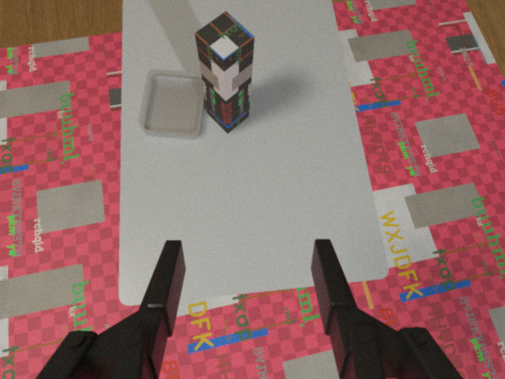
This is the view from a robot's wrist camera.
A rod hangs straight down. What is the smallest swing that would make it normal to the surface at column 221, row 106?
90 degrees
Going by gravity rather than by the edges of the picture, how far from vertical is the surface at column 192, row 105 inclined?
90 degrees
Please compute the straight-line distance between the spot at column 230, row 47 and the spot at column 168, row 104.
7.5 inches
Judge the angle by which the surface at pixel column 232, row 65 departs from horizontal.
90 degrees
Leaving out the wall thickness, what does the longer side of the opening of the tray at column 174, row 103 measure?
3.6 inches
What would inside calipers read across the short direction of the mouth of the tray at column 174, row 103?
3.0 inches
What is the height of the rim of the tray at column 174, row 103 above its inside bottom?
0.3 inches
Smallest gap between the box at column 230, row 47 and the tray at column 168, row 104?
0.3 inches
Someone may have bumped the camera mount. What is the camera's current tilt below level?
73 degrees
